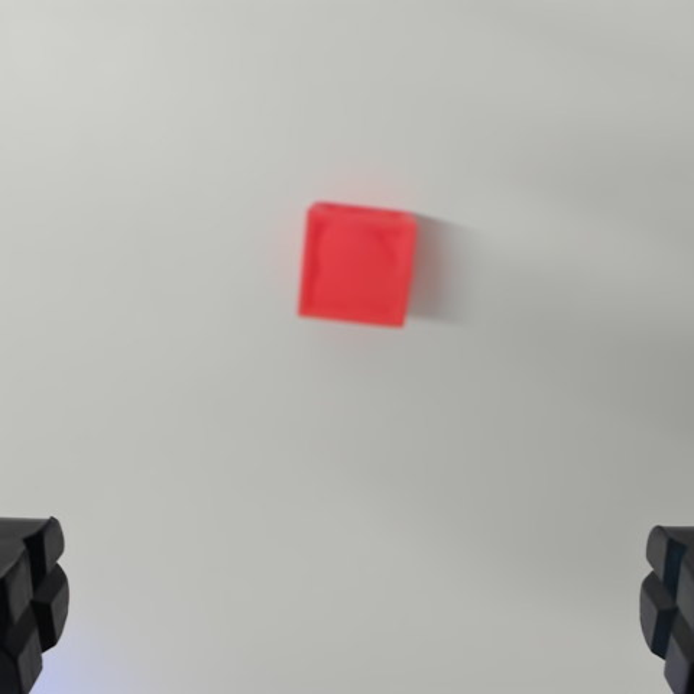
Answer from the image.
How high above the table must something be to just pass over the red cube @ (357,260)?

about 5.0 centimeters

